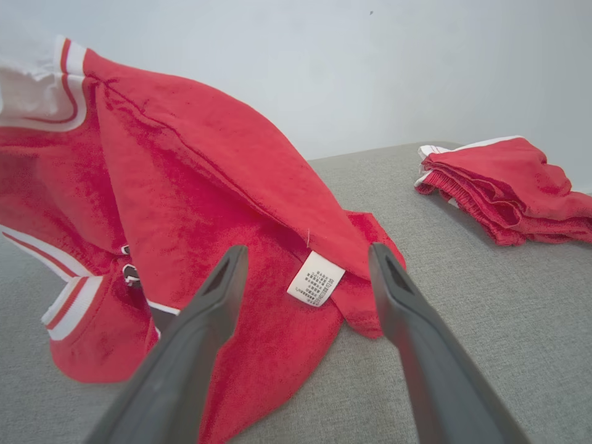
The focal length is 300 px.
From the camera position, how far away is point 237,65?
0.567 m

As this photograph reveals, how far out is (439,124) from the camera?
24.87 inches

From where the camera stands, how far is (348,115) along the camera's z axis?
61.5 centimetres

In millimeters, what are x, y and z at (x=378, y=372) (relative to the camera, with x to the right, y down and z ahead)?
(49, 89, 170)

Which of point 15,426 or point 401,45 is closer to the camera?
point 15,426

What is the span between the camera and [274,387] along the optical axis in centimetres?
17.2

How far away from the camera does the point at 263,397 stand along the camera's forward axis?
168 mm

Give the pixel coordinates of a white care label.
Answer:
(316,279)

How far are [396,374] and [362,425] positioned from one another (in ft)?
0.116

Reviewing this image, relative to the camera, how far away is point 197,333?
7.6 centimetres

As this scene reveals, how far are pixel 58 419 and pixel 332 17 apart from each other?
0.633 m

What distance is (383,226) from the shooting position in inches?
11.17

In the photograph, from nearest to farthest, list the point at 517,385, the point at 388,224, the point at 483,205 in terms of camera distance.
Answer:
1. the point at 517,385
2. the point at 483,205
3. the point at 388,224

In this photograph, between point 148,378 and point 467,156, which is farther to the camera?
point 467,156

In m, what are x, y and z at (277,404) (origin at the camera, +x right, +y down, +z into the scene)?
(-0.011, 0.103, 0.164)

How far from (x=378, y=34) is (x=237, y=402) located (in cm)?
61.5

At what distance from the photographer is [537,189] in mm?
264

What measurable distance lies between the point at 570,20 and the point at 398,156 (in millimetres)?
497
